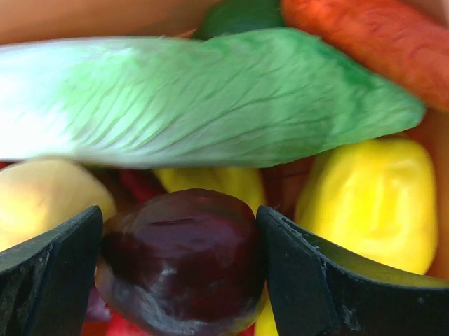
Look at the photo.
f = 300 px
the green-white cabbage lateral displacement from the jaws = Left by 4 millimeters.
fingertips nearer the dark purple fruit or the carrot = The dark purple fruit.
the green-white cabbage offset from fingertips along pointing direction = 47 millimeters.
